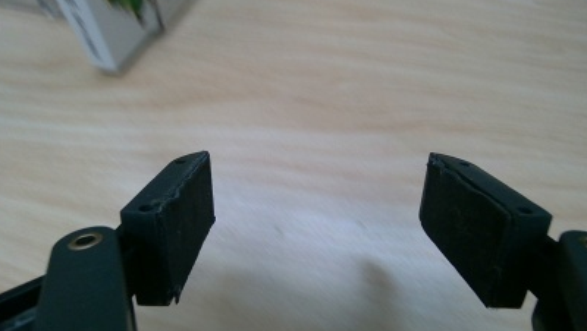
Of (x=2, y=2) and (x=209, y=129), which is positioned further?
(x=2, y=2)

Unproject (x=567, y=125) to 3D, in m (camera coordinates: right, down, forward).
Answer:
(0.144, -0.021, 0.167)

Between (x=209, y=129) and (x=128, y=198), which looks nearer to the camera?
(x=128, y=198)

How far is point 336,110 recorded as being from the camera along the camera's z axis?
166 millimetres

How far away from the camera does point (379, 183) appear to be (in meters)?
0.141

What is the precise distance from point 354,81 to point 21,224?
0.548 feet

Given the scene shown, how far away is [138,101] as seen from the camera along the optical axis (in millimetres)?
163

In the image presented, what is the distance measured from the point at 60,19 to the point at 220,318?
0.707 ft

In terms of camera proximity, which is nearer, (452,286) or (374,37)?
(452,286)

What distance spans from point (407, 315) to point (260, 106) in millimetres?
114

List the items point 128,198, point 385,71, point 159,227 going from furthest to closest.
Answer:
point 385,71
point 128,198
point 159,227

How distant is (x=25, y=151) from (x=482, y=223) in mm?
180

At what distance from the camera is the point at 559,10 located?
0.236 metres

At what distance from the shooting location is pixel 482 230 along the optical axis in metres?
0.074

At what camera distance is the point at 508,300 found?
7.1 centimetres

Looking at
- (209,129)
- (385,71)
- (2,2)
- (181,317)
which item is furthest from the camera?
(2,2)

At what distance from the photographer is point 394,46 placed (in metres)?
0.200

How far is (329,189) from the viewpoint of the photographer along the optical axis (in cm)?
13.8

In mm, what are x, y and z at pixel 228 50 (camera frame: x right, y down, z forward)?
(-39, -69, 191)

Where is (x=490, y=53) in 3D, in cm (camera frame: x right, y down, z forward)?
(12.5, -7.1, 20.1)

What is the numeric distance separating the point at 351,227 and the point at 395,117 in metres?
0.068

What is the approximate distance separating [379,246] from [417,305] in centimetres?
2.4

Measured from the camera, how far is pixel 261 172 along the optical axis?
5.58 inches
